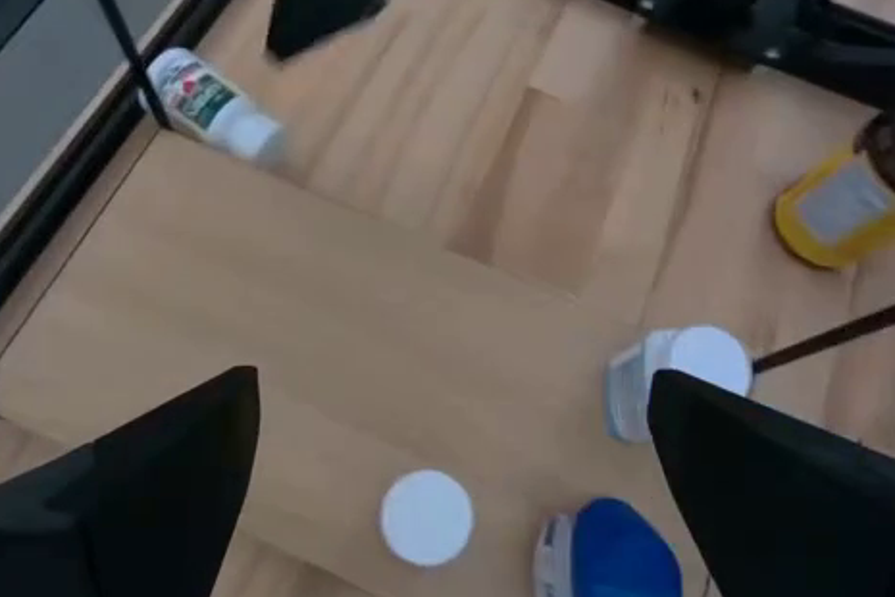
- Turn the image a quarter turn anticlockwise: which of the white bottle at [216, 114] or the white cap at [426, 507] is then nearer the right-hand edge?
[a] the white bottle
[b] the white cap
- [b]
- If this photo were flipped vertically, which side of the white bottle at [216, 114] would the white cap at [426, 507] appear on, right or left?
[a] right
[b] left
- [a]
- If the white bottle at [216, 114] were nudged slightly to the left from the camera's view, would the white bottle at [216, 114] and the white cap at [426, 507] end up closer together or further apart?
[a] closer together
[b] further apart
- [b]
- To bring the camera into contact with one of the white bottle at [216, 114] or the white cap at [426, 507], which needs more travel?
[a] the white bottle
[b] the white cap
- [a]
